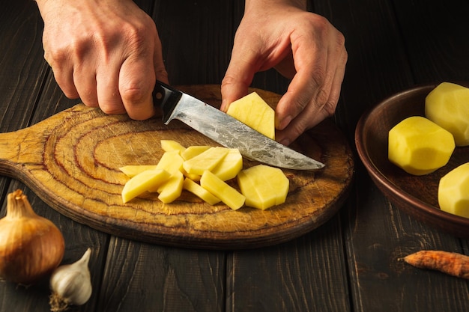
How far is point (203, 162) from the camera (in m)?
1.139
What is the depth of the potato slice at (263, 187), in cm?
113.0
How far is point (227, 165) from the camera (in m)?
1.143
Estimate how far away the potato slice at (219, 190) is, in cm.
111.5
